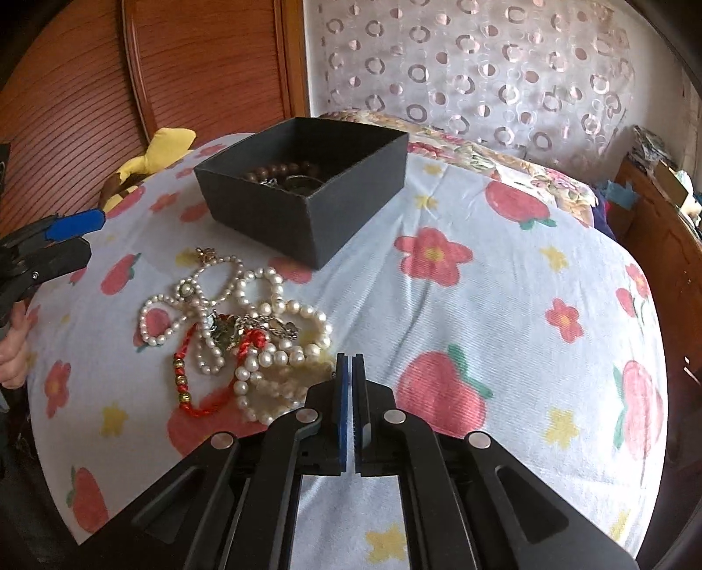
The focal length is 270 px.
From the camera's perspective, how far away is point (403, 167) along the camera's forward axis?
0.210m

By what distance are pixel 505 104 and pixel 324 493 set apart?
6.785ft

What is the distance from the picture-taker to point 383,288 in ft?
0.538

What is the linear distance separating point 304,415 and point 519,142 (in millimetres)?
2093

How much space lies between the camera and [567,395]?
11.2cm

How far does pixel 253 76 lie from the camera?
31.35 inches

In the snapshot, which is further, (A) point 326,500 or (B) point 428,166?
(B) point 428,166

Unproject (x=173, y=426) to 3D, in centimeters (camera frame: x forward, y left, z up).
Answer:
(11.0, 9.5, -7.0)

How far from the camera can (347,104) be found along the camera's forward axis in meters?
1.763

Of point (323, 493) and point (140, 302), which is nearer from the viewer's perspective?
point (323, 493)

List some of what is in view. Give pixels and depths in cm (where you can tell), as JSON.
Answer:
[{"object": "red cord bracelet", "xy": [192, 386]}, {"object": "bed sheet", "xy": [483, 307], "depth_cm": 15.3}]

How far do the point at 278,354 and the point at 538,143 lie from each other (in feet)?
6.850

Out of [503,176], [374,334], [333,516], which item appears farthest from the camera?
[503,176]

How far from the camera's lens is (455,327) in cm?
14.5

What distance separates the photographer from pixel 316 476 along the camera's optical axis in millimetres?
100

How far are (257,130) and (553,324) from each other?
1.249m

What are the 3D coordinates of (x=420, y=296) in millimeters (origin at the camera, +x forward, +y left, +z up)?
(159, -43, -1)

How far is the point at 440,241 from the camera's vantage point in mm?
189
